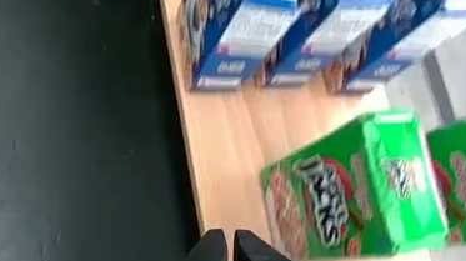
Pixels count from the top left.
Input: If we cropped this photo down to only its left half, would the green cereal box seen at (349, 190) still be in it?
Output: no
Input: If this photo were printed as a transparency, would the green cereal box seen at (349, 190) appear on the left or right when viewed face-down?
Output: left
